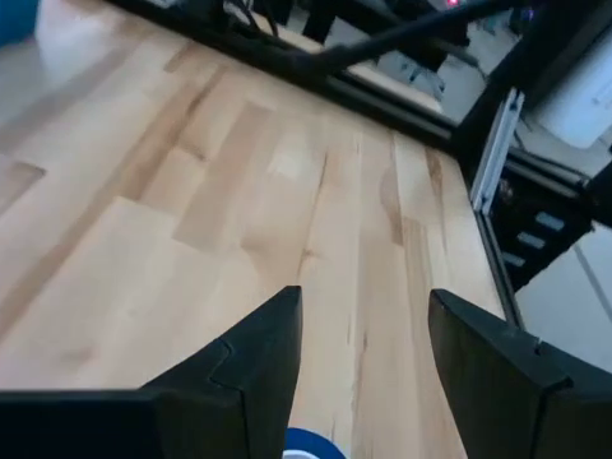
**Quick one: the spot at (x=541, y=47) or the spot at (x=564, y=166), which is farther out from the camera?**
the spot at (x=564, y=166)

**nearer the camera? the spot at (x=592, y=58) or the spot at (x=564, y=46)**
the spot at (x=564, y=46)

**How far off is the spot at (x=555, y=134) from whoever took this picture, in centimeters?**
about 339.4 cm

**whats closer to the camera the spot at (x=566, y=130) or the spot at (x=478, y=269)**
the spot at (x=478, y=269)

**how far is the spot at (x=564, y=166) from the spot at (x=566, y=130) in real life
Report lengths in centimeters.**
about 331.5 cm

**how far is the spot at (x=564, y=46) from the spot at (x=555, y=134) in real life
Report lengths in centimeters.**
about 353.2 cm

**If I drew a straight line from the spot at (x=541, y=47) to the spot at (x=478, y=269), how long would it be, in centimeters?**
about 27.0 cm

